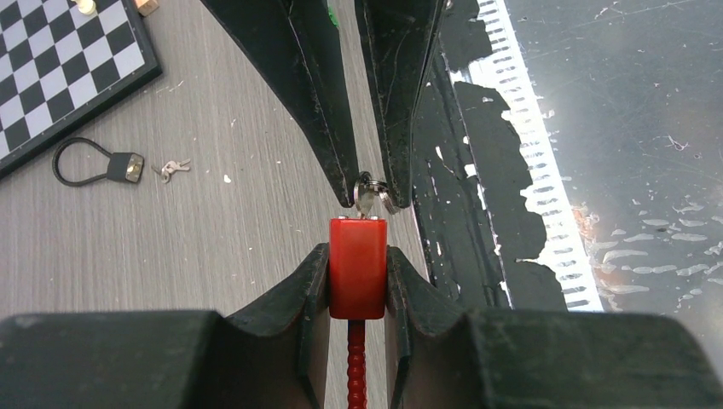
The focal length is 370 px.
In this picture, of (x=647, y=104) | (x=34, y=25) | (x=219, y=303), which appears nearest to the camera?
(x=647, y=104)

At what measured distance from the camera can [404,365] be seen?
0.073m

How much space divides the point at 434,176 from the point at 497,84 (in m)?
0.107

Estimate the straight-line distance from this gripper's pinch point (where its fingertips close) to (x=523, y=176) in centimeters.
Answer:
23.7

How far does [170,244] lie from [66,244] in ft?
0.488

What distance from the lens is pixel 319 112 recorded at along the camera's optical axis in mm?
101

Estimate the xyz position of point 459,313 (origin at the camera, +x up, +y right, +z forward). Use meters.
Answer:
(-0.023, 0.021, 0.079)

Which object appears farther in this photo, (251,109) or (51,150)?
(51,150)

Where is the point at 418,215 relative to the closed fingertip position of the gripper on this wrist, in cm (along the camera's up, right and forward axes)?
(0.9, 5.7, 20.0)

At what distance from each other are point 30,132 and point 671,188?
69.2 cm

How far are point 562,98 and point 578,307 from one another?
18.4 cm

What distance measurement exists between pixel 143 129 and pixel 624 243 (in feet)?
1.691

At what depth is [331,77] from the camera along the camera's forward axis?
0.107m

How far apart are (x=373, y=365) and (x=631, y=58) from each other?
35.9cm

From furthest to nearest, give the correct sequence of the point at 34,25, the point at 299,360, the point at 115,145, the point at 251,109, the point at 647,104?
the point at 34,25 → the point at 115,145 → the point at 251,109 → the point at 647,104 → the point at 299,360

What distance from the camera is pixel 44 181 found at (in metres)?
0.465

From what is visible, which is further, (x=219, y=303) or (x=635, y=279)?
(x=219, y=303)

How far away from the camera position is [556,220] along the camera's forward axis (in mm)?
317

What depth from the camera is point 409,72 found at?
0.093m

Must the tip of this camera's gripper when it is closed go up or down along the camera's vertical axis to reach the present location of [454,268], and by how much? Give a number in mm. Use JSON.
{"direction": "down", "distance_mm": 39}

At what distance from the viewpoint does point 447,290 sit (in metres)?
0.330

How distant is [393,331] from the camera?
93 millimetres

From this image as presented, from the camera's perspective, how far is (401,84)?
9.5 cm

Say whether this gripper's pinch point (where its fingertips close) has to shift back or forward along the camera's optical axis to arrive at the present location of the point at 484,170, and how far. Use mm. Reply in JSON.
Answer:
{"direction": "forward", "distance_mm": 189}

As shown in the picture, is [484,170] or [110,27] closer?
[484,170]

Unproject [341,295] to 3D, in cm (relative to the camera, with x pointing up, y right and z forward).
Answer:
(-2.7, -0.6, 11.0)

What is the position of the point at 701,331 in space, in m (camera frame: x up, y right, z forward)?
(-0.096, 0.259, 0.279)
